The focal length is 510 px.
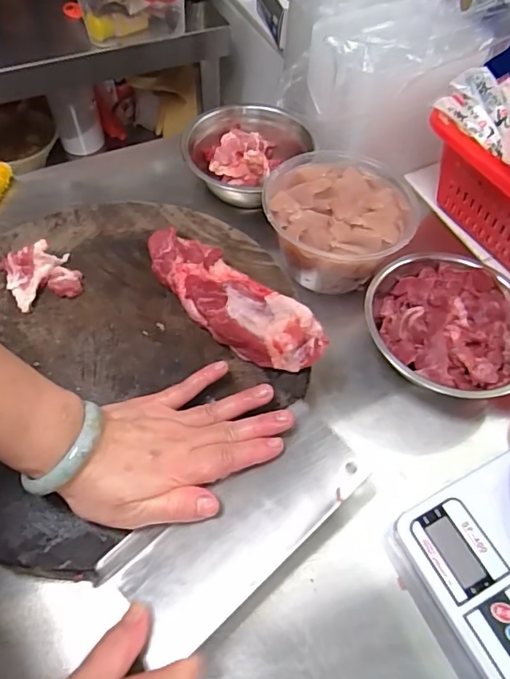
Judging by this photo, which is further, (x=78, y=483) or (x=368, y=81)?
(x=368, y=81)

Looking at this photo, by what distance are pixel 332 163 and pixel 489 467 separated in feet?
1.01

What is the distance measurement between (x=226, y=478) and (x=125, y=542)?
77mm

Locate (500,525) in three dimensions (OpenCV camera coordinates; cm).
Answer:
(17.6, 13.2, 37.6)

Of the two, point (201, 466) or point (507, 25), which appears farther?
point (507, 25)

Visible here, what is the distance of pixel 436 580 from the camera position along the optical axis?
36.7cm

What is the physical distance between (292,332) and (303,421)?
0.226 feet

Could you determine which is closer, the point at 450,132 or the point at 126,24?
the point at 450,132

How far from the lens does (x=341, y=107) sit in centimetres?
51.1

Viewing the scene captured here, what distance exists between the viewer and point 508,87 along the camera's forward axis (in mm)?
485

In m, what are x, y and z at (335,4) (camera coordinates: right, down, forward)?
(0.088, -0.365, 0.531)

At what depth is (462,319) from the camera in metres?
0.44

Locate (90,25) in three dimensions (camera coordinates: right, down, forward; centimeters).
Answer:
(-24.7, -47.1, 73.7)

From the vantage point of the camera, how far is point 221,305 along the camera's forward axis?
16.29 inches

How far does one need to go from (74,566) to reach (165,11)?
75.9 cm

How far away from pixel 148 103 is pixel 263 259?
29.62 inches

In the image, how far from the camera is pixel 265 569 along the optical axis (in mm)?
339

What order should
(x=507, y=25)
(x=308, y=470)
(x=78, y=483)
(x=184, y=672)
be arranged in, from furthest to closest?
1. (x=507, y=25)
2. (x=308, y=470)
3. (x=78, y=483)
4. (x=184, y=672)

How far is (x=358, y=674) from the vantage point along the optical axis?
35.1 cm

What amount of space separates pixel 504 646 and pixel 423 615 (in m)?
0.05

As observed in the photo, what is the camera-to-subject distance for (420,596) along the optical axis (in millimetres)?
372

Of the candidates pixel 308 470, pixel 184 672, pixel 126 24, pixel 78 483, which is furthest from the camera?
pixel 126 24

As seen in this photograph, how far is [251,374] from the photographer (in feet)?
1.38
